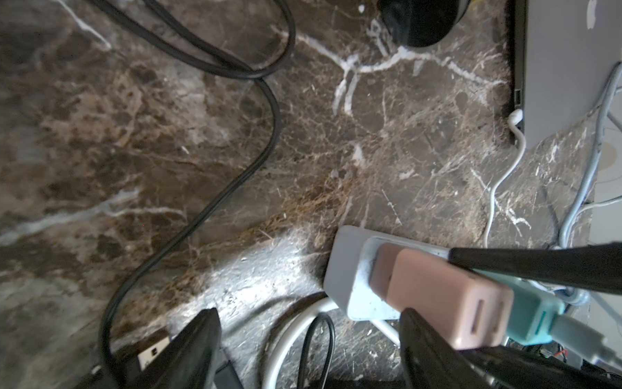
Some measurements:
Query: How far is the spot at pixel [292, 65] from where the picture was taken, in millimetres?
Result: 114
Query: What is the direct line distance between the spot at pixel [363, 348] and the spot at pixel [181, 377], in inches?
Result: 5.5
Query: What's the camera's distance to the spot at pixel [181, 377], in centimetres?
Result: 7.0
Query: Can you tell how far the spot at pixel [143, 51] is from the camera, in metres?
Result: 0.085
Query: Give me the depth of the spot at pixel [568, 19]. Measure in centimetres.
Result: 23.6
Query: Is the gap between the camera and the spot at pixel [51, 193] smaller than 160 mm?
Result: yes
